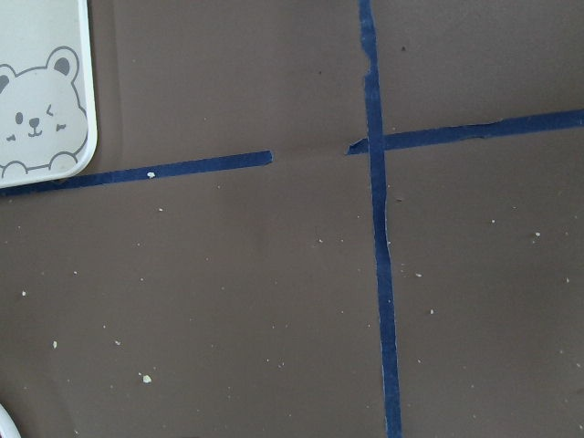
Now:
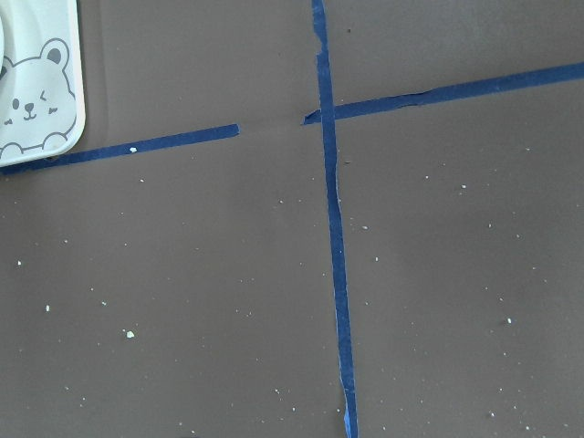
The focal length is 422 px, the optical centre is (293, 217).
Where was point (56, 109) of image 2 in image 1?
[64, 125]
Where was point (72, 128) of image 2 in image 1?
[82, 148]
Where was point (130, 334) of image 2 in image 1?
[146, 378]
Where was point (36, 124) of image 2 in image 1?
[42, 142]
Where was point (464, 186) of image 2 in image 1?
[537, 234]
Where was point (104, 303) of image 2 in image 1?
[118, 342]
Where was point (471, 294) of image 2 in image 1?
[543, 357]
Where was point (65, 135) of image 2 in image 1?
[74, 155]
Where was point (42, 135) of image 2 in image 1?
[49, 154]
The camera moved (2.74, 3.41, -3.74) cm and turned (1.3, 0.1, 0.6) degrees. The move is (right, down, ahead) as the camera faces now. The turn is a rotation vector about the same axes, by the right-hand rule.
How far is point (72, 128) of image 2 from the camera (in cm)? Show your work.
Match in image 1: (82, 148)
Lens distortion: small
Corrected for the turn = (82, 148) rotated by (-1.3, -0.1, -0.6) degrees = (81, 160)
Parallax in y = 160 − 128 = 32 px
Pixels from centre = 160 − 217 = -57 px
Depth = (focal length × move down − pixels from centre × move ahead) / parallax = (422 × 3.41 − (-57) × (-3.74)) / 32 = (1439.02 − 213.18) / 32 = 1225.84 / 32 = 38.3 cm
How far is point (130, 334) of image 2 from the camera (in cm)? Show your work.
Match in image 1: (146, 378)
Lens distortion: small
Corrected for the turn = (146, 378) rotated by (-1.3, -0.1, -0.6) degrees = (146, 391)
Parallax in y = 391 − 334 = 57 px
Pixels from centre = 391 − 217 = 174 px
Depth = (focal length × move down − pixels from centre × move ahead) / parallax = (422 × 3.41 − 174 × (-3.74)) / 57 = (1439.02 − (-650.76)) / 57 = 2089.78 / 57 = 36.7 cm
